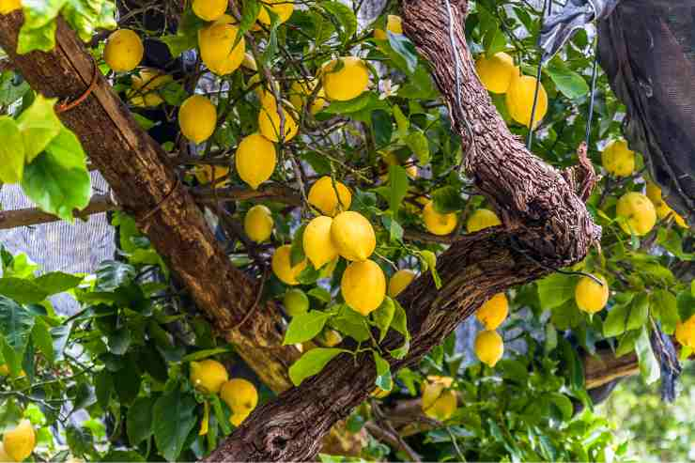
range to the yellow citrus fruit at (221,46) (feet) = 6.7
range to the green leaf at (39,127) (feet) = 4.5
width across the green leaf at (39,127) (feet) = 0.2
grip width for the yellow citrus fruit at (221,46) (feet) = 0.2
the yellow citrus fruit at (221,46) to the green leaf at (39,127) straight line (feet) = 2.4
